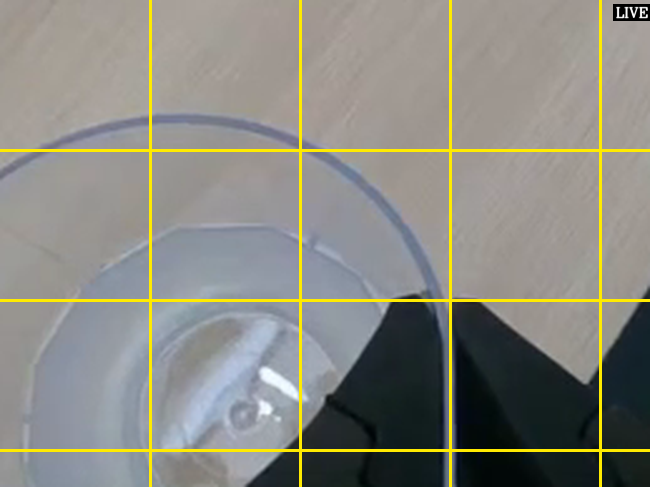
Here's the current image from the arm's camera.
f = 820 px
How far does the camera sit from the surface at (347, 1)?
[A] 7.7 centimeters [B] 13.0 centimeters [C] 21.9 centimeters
[C]
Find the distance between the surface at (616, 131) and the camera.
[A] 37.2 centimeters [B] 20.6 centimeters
[B]
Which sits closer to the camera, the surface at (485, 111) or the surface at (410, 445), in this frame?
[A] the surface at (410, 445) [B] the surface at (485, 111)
[A]
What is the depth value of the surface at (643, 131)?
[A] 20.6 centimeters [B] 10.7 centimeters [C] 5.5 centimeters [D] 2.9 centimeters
[A]
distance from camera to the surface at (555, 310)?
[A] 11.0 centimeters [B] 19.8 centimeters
[B]
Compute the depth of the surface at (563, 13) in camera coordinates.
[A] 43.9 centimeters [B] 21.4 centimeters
[B]
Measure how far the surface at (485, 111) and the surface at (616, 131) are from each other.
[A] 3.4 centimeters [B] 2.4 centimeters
[A]
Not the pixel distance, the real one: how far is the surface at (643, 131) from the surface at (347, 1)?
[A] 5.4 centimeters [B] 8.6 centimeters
[B]
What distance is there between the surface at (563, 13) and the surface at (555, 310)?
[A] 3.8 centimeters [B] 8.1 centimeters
[B]
